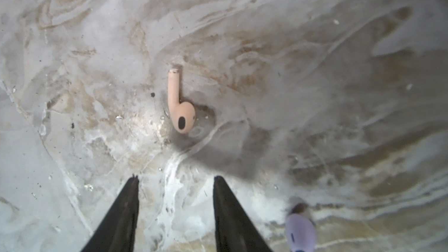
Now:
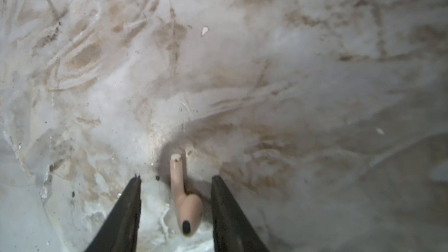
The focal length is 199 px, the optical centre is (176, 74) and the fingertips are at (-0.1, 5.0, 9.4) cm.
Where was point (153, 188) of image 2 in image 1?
[148, 105]
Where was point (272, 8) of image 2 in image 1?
out of view
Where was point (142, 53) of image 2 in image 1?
out of view
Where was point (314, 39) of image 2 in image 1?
out of view
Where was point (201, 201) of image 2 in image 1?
[192, 107]
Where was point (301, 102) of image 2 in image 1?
[274, 6]
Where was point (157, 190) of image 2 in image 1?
[153, 106]
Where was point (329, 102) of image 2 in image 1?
[297, 2]
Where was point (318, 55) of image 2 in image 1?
out of view
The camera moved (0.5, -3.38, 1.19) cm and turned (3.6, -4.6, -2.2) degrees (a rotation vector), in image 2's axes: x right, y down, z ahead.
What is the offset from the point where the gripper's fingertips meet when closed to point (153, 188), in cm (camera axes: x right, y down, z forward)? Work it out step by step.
In image 1: (148, 105)
Lens distortion: small
Corrected for the turn = (148, 105) rotated by (-3.6, 4.6, 2.2) degrees = (163, 117)
Shift in y = 117 − 188 = -71 px
Pixels from centre = 117 − 74 = 43 px
Depth = (focal length × move down − pixels from centre × move ahead) ÷ shift = (199 × (-3.38) − 43 × 1.19) ÷ (-71) = (-672.62 − 51.17) ÷ (-71) = -723.79 ÷ (-71) = 10.2 cm
Right of the camera ≈ -1.2 cm
Down from the camera ≈ 5.5 cm
From the fingertips = (right, down, depth) − fingertips = (-1.2, 5.5, 10.2) − (-0.1, 5.0, 9.4) = (-1.1, 0.5, 0.8) cm
Between the fingers? yes
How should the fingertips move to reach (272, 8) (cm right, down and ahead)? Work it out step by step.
In image 1: out of view, so can't triangulate
Estimated depth ≈ 8.3 cm
Right of the camera ≈ 4.0 cm
Down from the camera ≈ -2.6 cm
From the fingertips = (right, down, depth) − fingertips = (4.0, -2.6, 8.3) − (-0.1, 5.0, 9.4) = (4.1, -7.6, -1.1) cm
Between the fingers? no
